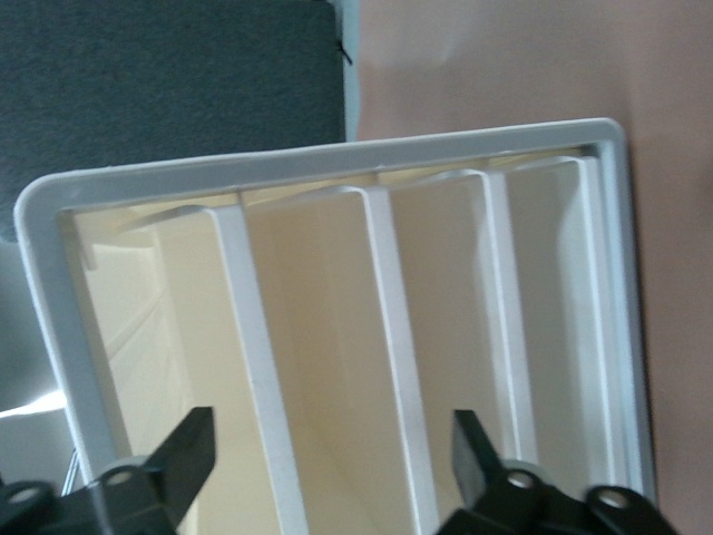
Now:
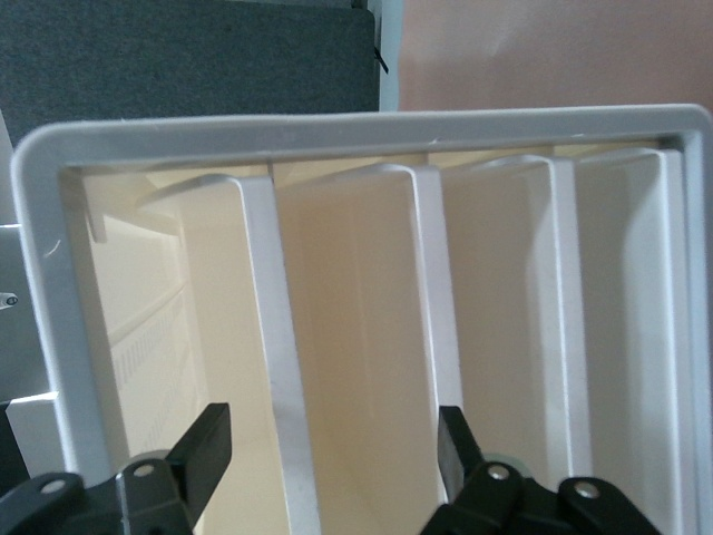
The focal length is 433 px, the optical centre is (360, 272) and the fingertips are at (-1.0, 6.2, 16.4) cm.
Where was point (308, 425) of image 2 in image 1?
[287, 419]
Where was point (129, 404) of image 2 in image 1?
[126, 407]
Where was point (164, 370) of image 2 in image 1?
[152, 375]
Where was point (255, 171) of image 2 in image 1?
[226, 199]
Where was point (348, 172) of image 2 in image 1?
[308, 193]
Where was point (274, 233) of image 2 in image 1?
[246, 253]
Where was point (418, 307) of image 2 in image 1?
[378, 308]
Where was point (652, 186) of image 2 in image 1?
[576, 188]
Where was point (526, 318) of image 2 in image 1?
[474, 309]
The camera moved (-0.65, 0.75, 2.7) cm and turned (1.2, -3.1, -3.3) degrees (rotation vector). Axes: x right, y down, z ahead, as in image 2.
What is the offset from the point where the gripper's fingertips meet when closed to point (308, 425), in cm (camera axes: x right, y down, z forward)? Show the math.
Match in image 1: (287, 419)
Lens distortion: small
With the camera's turn undone = (287, 419) rotated by (-1.2, 3.1, 3.3) degrees = (302, 424)
Disparity in x = 302 - 308 = -6 px, too small to triangulate
Estimated depth ≈ 16.2 cm
Right of the camera = (x - centre x) × depth / focal length = (308 - 360) × 16.2 / 433 = -1.9 cm
Down from the camera = (y - centre y) × depth / focal length = (425 - 272) × 16.2 / 433 = 5.7 cm
From the fingertips = (right, down, depth) - fingertips = (-1.9, 5.7, 16.2) - (-1.0, 6.2, 16.4) = (-0.9, -0.5, -0.2) cm
Between the fingers? yes
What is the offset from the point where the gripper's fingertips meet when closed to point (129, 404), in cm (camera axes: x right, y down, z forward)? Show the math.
Match in image 1: (126, 407)
Lens distortion: small, but the parallax is too slight for a reliable depth
Estimated depth ≈ 19.0 cm
Right of the camera = (x - centre x) × depth / focal length = (129 - 360) × 19.0 / 433 = -10.1 cm
Down from the camera = (y - centre y) × depth / focal length = (404 - 272) × 19.0 / 433 = 5.8 cm
From the fingertips = (right, down, depth) - fingertips = (-10.1, 5.8, 19.0) - (-1.0, 6.2, 16.4) = (-9.1, -0.4, 2.6) cm
Between the fingers? no
